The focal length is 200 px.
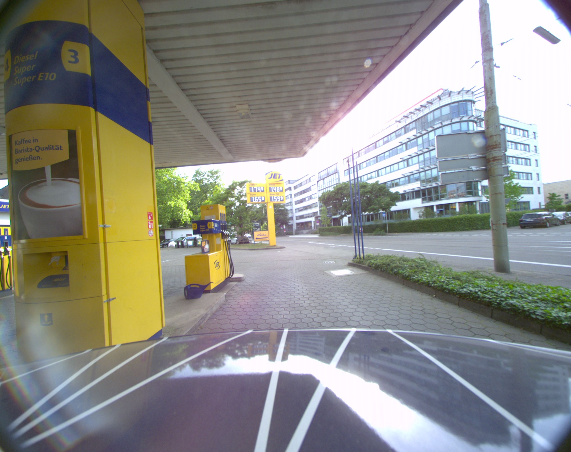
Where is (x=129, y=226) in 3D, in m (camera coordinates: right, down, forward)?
(-1.84, -0.01, 2.35)

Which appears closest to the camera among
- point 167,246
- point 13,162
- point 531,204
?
point 13,162

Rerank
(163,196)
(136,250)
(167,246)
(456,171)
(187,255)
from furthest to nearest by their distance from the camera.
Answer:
(163,196) > (167,246) > (187,255) > (456,171) > (136,250)

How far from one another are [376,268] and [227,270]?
471cm

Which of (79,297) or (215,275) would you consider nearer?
(79,297)

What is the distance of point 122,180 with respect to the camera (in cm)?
231

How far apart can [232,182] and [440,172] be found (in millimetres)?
24573

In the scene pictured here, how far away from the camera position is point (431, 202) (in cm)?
3393

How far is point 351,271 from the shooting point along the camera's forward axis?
307 inches

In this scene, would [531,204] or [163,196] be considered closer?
[163,196]

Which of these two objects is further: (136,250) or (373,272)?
(373,272)

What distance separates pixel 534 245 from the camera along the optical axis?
11.2m

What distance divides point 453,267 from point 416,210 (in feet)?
113

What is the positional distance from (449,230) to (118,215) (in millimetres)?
31703

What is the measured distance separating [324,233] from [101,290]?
41.7 metres

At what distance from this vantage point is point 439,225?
2561 cm

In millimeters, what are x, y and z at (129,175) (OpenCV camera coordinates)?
(-1885, -636, 2410)

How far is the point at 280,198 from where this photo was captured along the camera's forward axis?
69.7 feet

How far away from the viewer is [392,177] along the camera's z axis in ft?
133

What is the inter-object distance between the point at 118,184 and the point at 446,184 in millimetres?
7989

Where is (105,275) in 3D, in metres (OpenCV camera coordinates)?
(-1.80, 0.47, 1.99)

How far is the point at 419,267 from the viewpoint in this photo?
5607 millimetres

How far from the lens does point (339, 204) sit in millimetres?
35451
